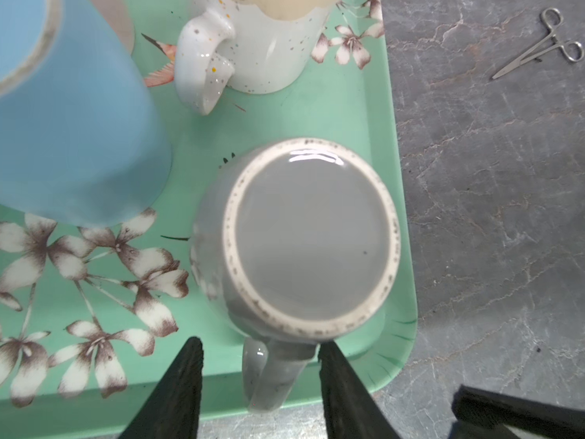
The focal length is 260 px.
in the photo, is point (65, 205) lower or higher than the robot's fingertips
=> Higher
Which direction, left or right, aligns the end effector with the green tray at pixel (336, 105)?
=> Right
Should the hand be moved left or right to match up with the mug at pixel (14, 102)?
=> Left
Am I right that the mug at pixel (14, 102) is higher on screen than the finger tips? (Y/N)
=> Y
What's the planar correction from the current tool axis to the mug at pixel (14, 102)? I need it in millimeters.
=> 59mm to the left and 79mm up
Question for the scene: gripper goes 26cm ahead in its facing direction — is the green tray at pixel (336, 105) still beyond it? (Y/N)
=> N
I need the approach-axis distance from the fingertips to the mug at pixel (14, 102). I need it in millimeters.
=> About 6mm
